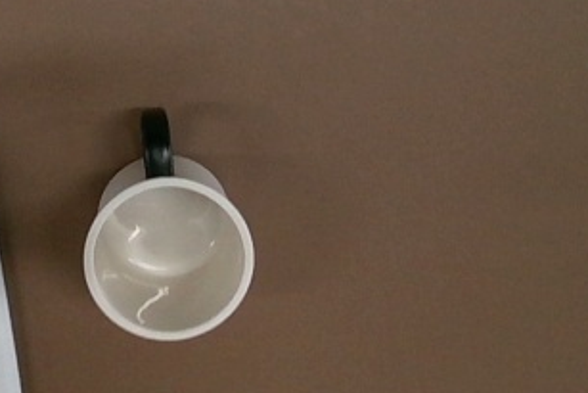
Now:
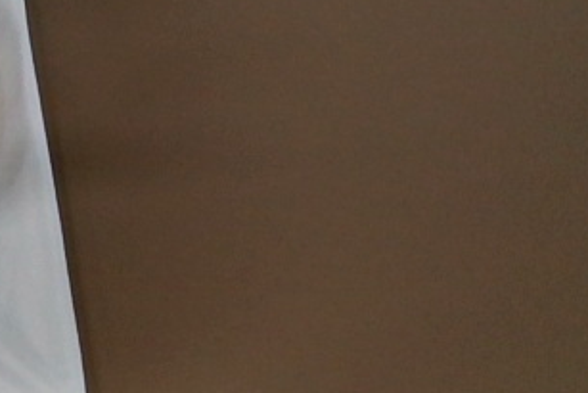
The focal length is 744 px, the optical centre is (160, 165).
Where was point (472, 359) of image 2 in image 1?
out of view
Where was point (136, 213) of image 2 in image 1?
[96, 345]
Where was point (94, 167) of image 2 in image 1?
[52, 299]
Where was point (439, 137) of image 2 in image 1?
[402, 261]
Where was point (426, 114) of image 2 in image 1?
[387, 239]
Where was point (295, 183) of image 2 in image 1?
[259, 311]
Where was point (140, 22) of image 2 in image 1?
[99, 151]
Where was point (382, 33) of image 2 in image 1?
[341, 160]
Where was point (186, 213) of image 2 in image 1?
[148, 344]
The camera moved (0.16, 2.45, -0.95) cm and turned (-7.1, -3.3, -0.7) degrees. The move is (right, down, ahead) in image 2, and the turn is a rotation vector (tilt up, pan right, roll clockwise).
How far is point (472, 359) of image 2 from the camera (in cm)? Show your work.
In image 1: out of view, so can't triangulate
Depth by eye ~ 56.3 cm
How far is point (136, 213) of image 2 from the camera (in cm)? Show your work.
In image 1: (96, 345)
Lens distortion: small
Corrected for the turn = (96, 345) rotated by (7.1, 3.3, 0.7) degrees = (138, 249)
Parallax in y = 249 - 213 = 36 px
Pixels from centre = 249 - 165 = 84 px
Depth = (focal length * move down - pixels from centre * move ahead) / parallax = (744 * 2.45 - 84 * (-0.95)) / 36 = (1822.8 - (-79.8)) / 36 = 1902.6 / 36 = 52.8 cm
